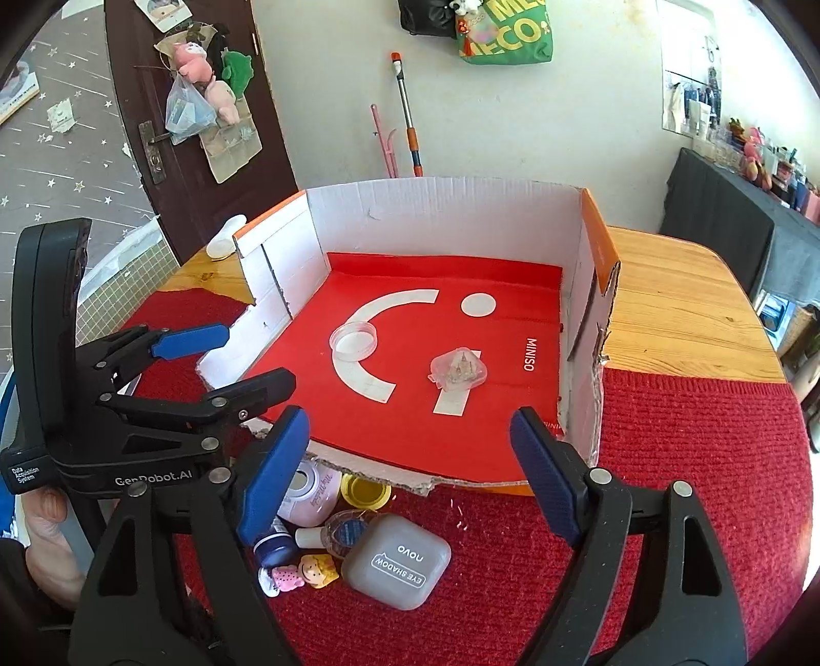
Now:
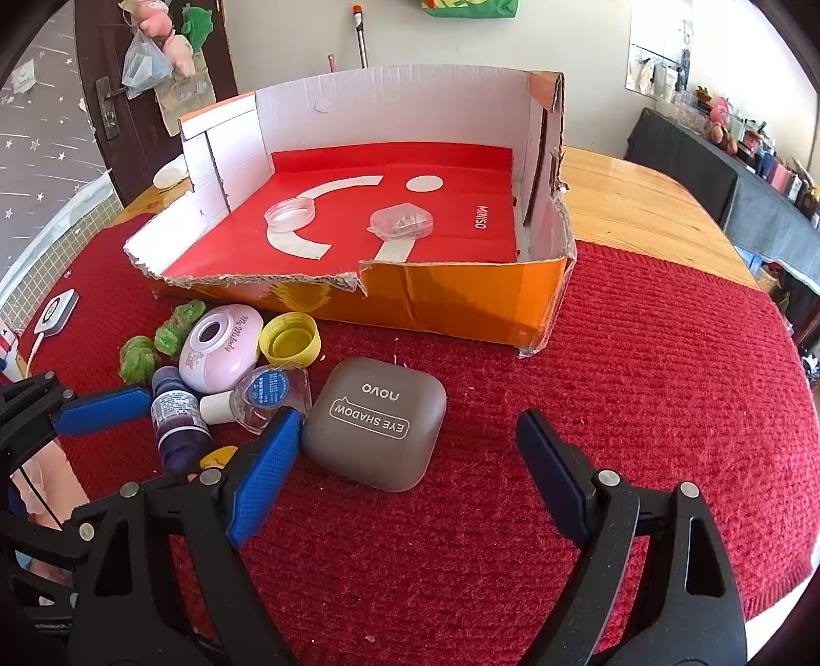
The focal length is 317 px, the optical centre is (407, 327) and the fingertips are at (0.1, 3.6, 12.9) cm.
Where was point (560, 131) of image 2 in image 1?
[609, 310]
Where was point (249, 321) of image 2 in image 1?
[332, 480]
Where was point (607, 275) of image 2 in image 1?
[635, 410]
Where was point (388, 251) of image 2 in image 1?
[446, 400]
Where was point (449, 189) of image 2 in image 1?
[501, 314]
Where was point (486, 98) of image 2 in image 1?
[537, 216]
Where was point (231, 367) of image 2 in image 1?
[320, 513]
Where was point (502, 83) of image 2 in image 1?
[554, 201]
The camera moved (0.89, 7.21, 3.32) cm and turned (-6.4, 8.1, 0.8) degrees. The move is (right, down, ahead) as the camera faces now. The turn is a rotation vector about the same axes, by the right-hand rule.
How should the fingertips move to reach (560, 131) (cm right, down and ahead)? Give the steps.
Same point in image 1: (609, 310)
Lens distortion: too large to triangulate
Estimated depth ≈ 12.1 cm
Right of the camera ≈ 7.6 cm
Down from the camera ≈ -9.6 cm
Offset = (right, down, depth) − fingertips = (7.6, -9.6, 12.1) − (0.1, 3.6, 12.9) = (7.5, -13.2, -0.8) cm
Between the fingers? no
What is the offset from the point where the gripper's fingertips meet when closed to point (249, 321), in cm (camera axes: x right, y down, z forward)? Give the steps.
Same point in image 1: (332, 480)
Lens distortion: too large to triangulate
Estimated depth ≈ 14.2 cm
Right of the camera ≈ -7.7 cm
Down from the camera ≈ -0.3 cm
Offset = (right, down, depth) − fingertips = (-7.7, -0.3, 14.2) − (0.1, 3.6, 12.9) = (-7.8, -3.9, 1.3) cm
Between the fingers? no
